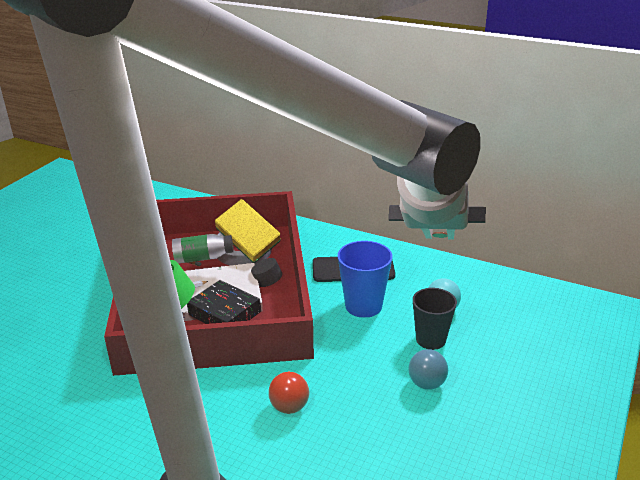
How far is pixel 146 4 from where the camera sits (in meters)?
0.413

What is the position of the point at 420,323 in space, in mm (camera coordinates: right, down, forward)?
(151, 126, 1074)

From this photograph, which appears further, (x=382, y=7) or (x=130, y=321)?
(x=382, y=7)

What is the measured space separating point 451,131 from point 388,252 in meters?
0.622

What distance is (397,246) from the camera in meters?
1.346

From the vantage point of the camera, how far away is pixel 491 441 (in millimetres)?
942

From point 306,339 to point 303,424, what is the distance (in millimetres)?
137

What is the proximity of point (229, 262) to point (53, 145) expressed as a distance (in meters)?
2.649

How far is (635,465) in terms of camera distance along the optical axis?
187.5 centimetres

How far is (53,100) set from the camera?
135.47 inches

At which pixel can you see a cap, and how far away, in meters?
(266, 272), 1.209 meters

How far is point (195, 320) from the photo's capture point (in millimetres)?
1161

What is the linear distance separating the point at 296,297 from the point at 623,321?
53.4cm

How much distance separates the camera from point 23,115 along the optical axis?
11.789 feet

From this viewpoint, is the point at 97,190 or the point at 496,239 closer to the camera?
the point at 97,190

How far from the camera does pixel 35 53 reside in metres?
3.340

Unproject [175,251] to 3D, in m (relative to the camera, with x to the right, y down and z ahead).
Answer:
(-0.241, 0.019, 1.188)

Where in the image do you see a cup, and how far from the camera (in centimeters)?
(429,323), 106.2 centimeters

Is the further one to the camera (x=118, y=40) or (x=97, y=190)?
(x=97, y=190)
